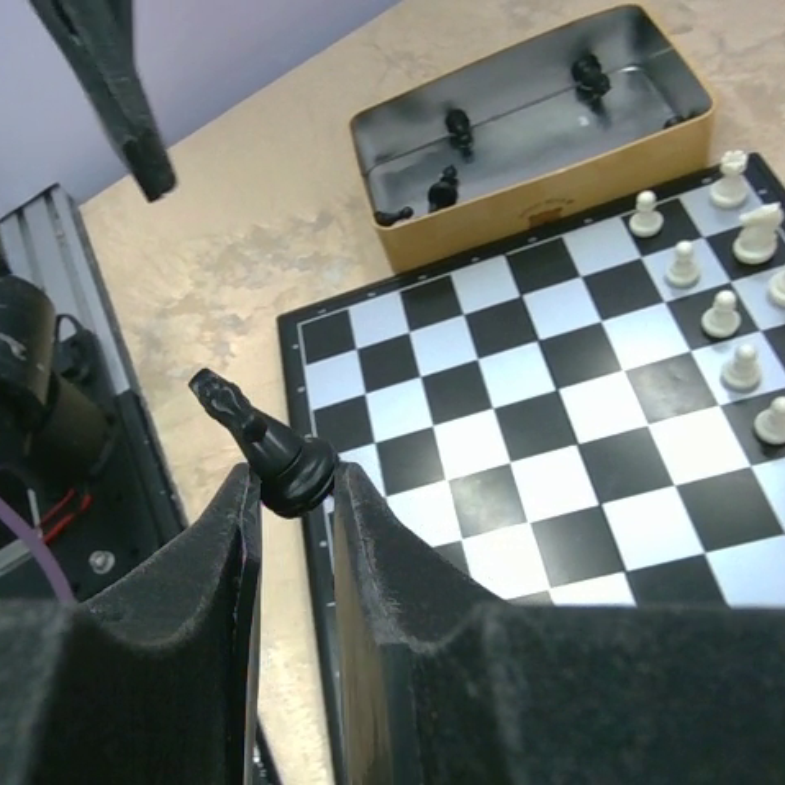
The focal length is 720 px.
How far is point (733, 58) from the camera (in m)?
0.438
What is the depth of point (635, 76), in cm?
45.1
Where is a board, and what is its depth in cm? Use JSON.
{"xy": [503, 376], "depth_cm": 36.7}
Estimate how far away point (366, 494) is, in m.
0.122
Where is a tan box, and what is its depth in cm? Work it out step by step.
Position in the image: (556, 138)
Edge pixels: (367, 191), (696, 75)
Apparent size = √((696 − 367)² + (191 − 75)²) = 349 px
True size ≈ 19.9 cm
Distance from the camera = focal length × true size / apparent size = 720 × 19.9 / 349 = 41.1 cm
